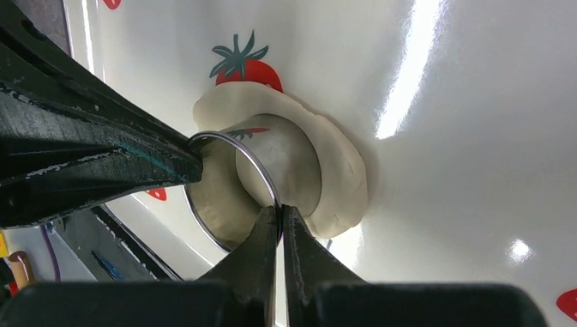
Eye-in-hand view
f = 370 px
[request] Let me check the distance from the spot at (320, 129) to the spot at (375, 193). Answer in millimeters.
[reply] The Euclidean distance from the spot at (320, 129) to the spot at (375, 193) measures 35 mm.
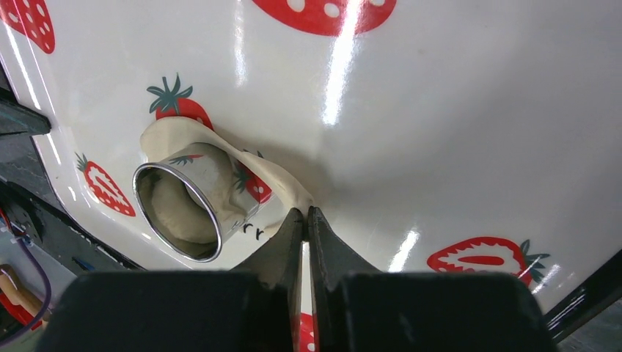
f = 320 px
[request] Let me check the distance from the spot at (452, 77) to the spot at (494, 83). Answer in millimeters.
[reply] The Euclidean distance from the spot at (452, 77) to the spot at (494, 83) measures 13 mm.
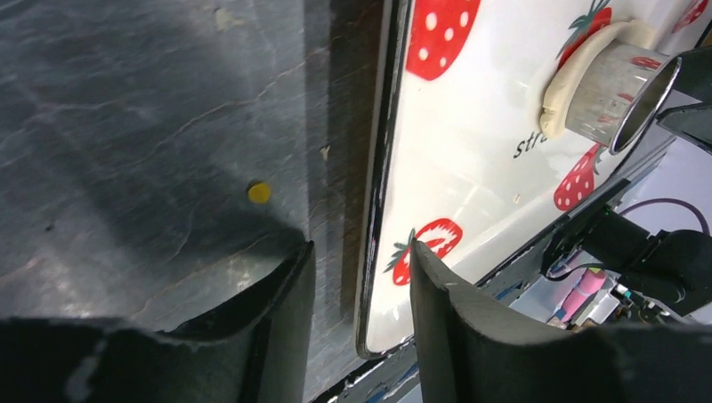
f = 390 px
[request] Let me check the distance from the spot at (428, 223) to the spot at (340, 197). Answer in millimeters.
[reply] The Euclidean distance from the spot at (428, 223) to the spot at (340, 197) measures 69 mm.
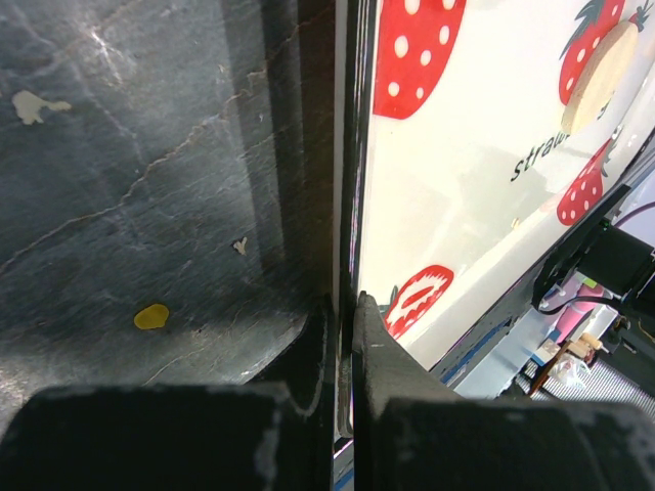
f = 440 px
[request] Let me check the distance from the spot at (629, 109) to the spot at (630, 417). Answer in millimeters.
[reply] The Euclidean distance from the spot at (629, 109) to the spot at (630, 417) measures 349 mm.
